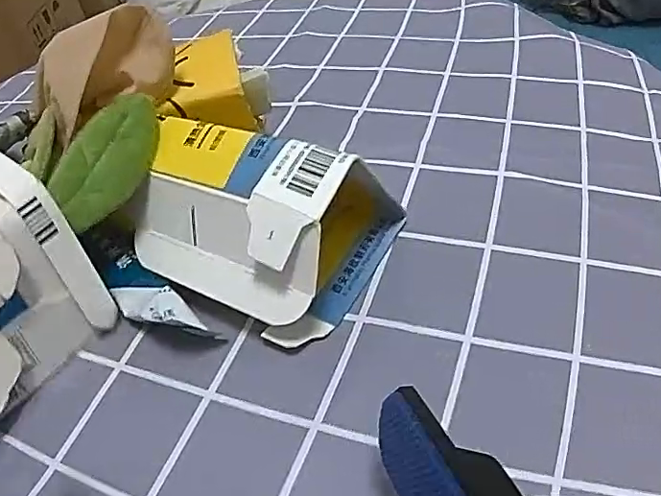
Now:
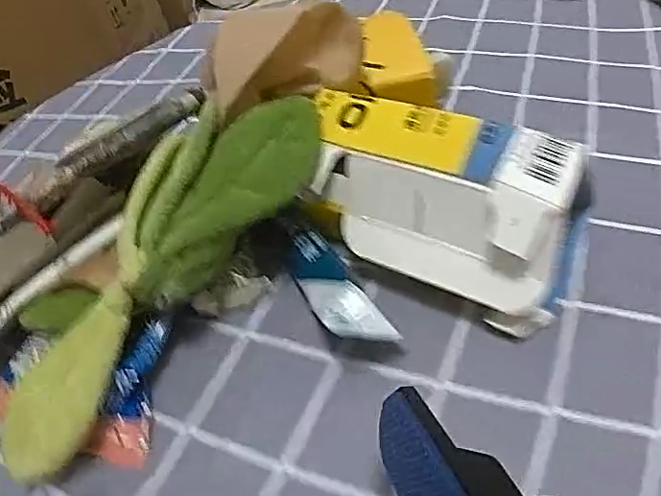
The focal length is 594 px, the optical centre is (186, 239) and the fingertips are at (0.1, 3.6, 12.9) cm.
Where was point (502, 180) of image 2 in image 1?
[261, 194]
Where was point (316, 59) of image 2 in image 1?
[126, 72]
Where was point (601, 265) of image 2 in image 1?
[398, 279]
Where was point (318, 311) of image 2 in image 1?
[137, 318]
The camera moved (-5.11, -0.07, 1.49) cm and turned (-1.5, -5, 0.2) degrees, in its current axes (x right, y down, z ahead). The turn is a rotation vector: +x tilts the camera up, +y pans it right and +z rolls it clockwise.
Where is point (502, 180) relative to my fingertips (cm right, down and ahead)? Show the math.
In image 1: (261, 194)
Lens distortion: too large to triangulate
Depth ~ 14.3 cm
Right of the camera ~ 8.5 cm
Down from the camera ~ -1.6 cm
From the fingertips = (right, down, depth) - fingertips = (8.5, -1.6, 14.3) - (0.1, 3.6, 12.9) = (8.4, -5.2, 1.4) cm
Would closing now pinch that exact spot? no
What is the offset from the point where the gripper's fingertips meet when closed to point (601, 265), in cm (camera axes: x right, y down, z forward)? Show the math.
In image 1: (398, 279)
Lens distortion: too large to triangulate
Depth ~ 15.9 cm
Right of the camera ~ 13.5 cm
Down from the camera ~ 0.8 cm
From the fingertips = (right, down, depth) - fingertips = (13.5, 0.8, 15.9) - (0.1, 3.6, 12.9) = (13.4, -2.8, 3.0) cm
Would closing now pinch that exact spot? no
